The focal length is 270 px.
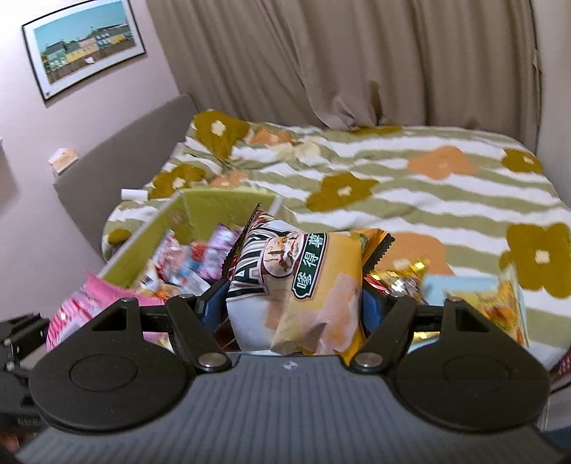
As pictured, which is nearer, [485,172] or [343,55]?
[485,172]

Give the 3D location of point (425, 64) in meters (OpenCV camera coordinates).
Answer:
(0.692, -0.788, 1.033)

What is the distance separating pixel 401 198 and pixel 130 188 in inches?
51.67

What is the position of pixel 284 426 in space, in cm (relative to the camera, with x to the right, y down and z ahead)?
(-0.1, 3.7, 3.7)

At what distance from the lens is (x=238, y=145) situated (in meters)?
1.292

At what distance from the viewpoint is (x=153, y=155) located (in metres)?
1.387

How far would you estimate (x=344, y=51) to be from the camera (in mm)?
1101

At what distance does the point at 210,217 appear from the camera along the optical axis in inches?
21.53

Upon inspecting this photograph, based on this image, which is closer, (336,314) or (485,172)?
(336,314)

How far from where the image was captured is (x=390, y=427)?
0.116ft

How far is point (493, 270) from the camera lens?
0.514m

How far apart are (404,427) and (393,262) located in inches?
25.81

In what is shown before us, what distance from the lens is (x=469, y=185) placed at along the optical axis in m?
0.753

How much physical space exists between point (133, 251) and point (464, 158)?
1.104 meters

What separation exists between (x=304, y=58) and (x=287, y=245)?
4.318 ft

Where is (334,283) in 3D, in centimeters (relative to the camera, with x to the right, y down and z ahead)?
(1.9, 2.6, 10.7)

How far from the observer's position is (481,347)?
0.051 meters

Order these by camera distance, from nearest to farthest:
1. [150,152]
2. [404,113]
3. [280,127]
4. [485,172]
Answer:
[485,172]
[404,113]
[150,152]
[280,127]

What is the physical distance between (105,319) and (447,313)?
0.370 ft

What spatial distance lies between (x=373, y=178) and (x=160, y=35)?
66.97 inches

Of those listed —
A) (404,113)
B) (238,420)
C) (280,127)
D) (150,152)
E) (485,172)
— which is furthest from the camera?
(280,127)

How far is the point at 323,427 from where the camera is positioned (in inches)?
1.47

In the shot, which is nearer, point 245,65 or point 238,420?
point 238,420
